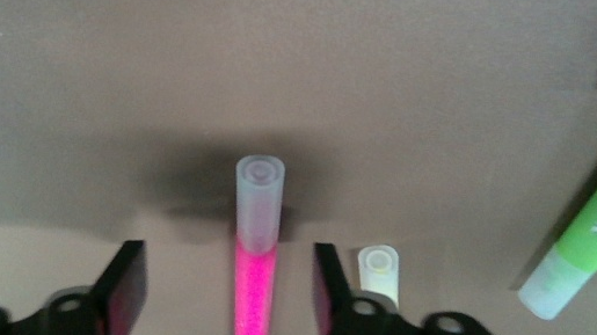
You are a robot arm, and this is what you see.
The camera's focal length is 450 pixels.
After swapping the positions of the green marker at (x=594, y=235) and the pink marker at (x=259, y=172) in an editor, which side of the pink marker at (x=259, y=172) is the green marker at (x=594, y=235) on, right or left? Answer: left
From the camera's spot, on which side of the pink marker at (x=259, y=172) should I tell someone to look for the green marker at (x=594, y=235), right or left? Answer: right
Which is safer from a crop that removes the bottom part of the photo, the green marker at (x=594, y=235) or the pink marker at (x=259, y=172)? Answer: the pink marker
